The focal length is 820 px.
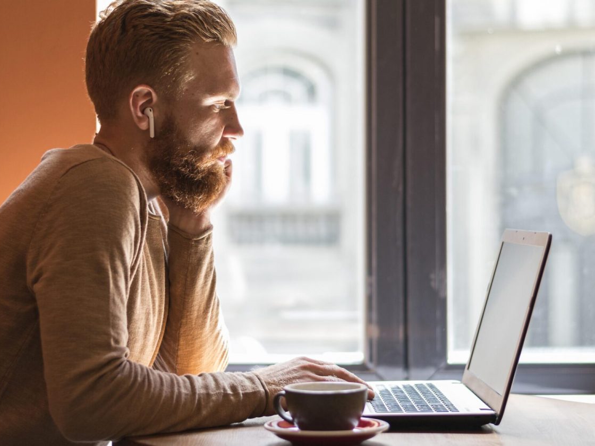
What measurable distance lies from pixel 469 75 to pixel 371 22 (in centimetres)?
30

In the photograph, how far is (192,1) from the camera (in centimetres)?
138

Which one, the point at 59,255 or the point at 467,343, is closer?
the point at 59,255

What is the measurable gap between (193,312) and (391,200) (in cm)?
83

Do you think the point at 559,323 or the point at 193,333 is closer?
the point at 193,333

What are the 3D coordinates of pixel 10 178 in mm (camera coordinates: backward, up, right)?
(-1872, 103, -667)

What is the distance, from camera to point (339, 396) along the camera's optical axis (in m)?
0.99

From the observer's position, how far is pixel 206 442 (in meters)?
1.04

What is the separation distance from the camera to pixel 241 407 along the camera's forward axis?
111cm

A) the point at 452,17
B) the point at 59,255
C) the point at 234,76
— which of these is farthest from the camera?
the point at 452,17

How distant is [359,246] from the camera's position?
88.5 inches

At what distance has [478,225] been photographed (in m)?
2.26

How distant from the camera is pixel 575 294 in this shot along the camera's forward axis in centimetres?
229

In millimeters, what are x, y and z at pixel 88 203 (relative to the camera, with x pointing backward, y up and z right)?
(-1063, 26, -273)

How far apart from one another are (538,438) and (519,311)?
18cm

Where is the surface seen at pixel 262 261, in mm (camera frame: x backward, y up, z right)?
(-2261, -106, -96)

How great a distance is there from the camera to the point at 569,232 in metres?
2.27

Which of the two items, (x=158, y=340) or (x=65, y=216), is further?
(x=158, y=340)

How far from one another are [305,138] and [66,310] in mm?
1337

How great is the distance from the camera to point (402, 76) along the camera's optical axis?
2.19 m

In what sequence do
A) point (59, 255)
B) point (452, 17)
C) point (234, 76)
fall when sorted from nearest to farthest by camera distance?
point (59, 255) → point (234, 76) → point (452, 17)

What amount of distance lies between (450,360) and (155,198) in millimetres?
1028

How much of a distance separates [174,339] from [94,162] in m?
0.52
